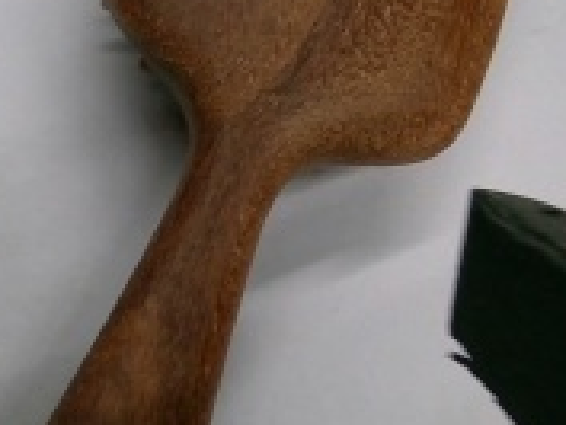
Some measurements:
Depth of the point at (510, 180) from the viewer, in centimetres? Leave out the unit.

19

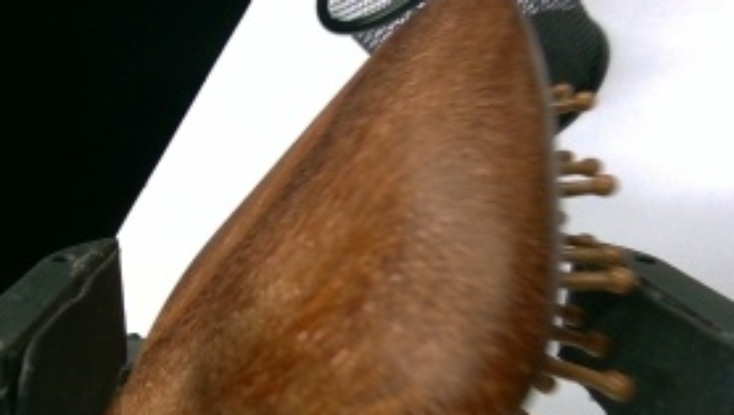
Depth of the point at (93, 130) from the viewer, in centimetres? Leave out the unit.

124

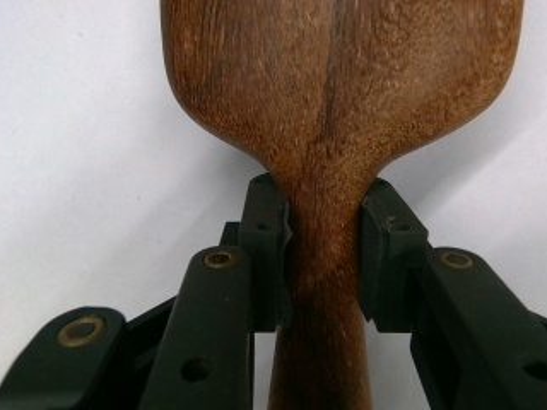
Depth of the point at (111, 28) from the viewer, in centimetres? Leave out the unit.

13

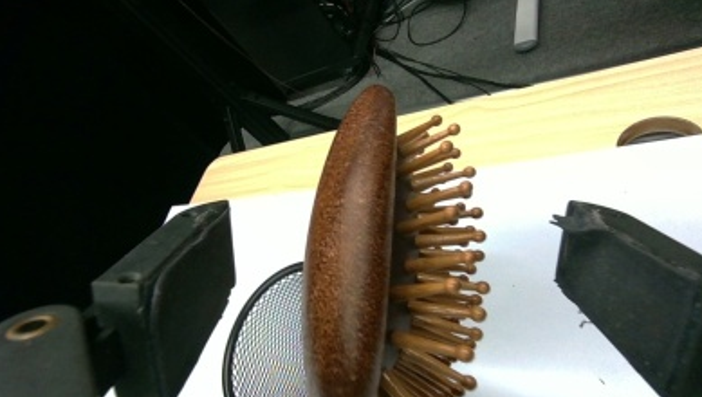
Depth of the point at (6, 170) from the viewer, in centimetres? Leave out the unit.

102

